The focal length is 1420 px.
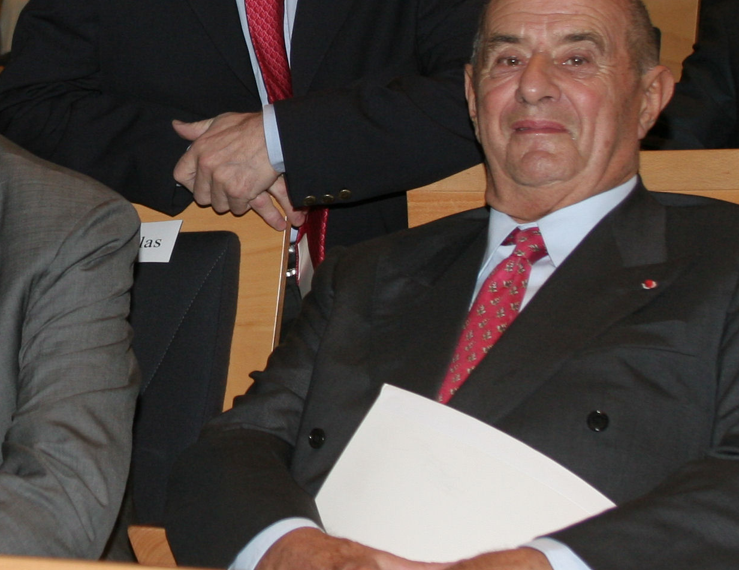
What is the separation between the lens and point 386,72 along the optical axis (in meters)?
2.35

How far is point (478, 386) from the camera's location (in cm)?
171

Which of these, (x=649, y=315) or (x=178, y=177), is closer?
(x=649, y=315)

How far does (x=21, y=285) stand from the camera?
65.9 inches

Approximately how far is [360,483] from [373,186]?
0.62 m

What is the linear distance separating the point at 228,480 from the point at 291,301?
58 centimetres

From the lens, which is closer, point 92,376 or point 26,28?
point 92,376

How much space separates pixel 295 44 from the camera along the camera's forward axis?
7.57 feet

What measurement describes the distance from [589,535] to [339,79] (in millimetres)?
1026

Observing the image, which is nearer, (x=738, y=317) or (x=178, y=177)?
(x=738, y=317)

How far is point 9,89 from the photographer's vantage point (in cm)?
233

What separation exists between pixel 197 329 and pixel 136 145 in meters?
0.36

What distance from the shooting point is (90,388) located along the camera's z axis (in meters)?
1.64

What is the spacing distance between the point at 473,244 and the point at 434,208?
230 millimetres

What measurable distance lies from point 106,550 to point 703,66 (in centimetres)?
161

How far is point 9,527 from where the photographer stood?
1.51 meters

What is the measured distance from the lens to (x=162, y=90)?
2.34m

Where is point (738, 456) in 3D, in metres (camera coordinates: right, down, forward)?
(0.41, 0.19, 1.62)

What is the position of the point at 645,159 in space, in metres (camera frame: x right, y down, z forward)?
(0.41, -0.19, 2.15)

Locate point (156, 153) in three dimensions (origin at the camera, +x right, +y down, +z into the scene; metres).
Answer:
(-0.33, -0.20, 2.17)

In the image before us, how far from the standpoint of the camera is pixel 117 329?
1.70 meters
